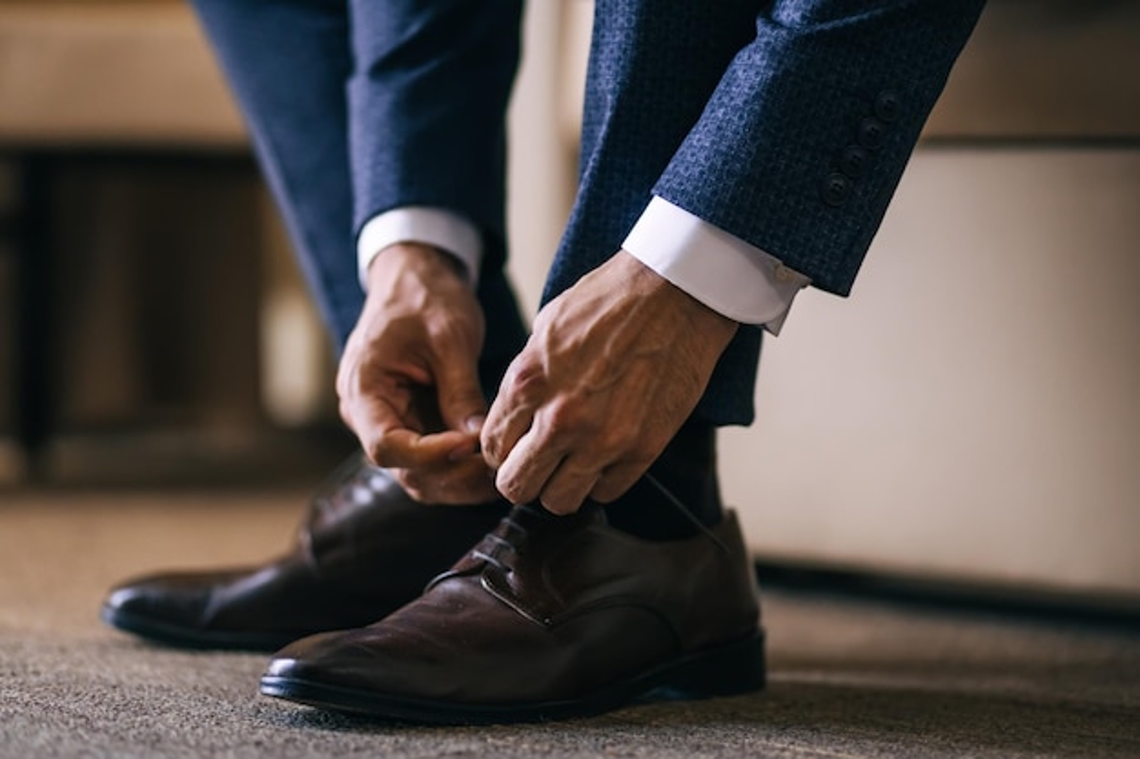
Depth reading at the shoe sole at (654, 683) (m)? Number only.
1.32
In this picture, how far from the camera is the brown leather shoe at (545, 630) (m)? Number only.
1.27
Report the depth value at point (454, 79). I need it in m. Number only.
1.50
Between point (956, 566) and point (583, 297), which is further from where the shot was taken?
point (956, 566)
distance camera point (319, 64)
I need it in m. Number only.
1.60
